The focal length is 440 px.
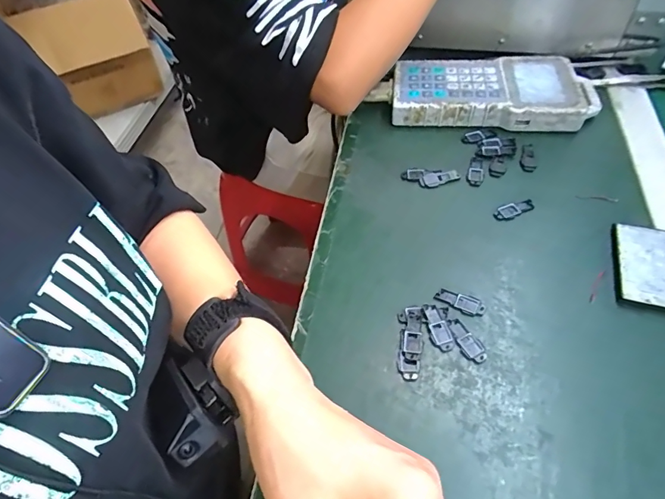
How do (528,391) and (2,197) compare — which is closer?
(2,197)

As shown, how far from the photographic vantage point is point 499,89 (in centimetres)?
48.8

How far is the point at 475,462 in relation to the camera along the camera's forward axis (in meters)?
0.291

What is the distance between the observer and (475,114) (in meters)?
0.478

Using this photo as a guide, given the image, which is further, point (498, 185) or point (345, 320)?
point (498, 185)

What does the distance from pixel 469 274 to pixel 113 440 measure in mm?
289

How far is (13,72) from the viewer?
0.209m

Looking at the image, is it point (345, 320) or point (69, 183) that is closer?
point (69, 183)

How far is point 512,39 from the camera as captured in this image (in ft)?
1.770

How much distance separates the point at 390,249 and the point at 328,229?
0.200ft

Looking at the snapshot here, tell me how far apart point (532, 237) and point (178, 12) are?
497 mm

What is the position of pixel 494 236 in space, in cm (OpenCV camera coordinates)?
(14.9, -1.2, 40.5)

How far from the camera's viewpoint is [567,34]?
0.531 metres

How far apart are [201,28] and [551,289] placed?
0.473 meters

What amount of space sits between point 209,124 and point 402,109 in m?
0.445

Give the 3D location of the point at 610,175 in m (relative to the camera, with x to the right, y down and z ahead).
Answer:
(0.272, -0.072, 0.431)

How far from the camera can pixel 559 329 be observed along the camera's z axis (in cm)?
34.2

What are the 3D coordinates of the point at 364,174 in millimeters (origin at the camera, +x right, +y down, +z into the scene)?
(33, -78, 458)

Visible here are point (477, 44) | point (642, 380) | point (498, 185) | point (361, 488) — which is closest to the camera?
point (361, 488)

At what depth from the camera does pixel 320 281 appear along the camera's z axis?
0.385 m

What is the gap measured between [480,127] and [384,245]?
191 millimetres

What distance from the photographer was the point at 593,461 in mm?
284

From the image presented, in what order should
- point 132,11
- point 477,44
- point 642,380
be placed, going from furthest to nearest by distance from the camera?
1. point 132,11
2. point 477,44
3. point 642,380
